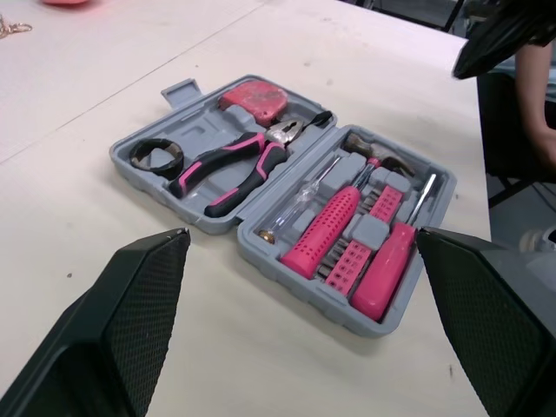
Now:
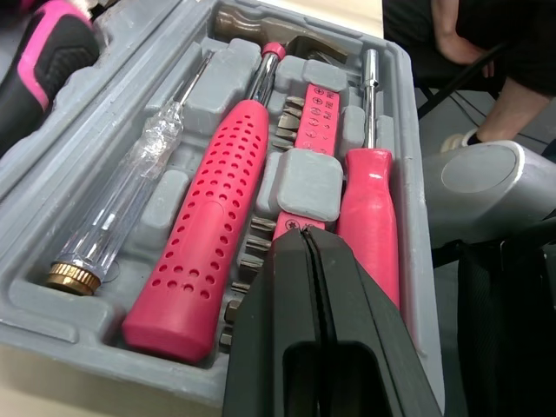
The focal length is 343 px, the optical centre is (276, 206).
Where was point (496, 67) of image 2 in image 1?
out of view
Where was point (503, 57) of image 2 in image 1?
out of view
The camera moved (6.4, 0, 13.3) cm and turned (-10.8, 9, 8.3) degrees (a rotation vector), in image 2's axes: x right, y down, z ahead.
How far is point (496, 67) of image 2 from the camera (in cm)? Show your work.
Match in image 1: out of view, so can't triangulate
Depth: about 88.0 cm
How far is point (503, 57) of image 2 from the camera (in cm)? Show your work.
Match in image 1: out of view, so can't triangulate
Depth: about 84.6 cm
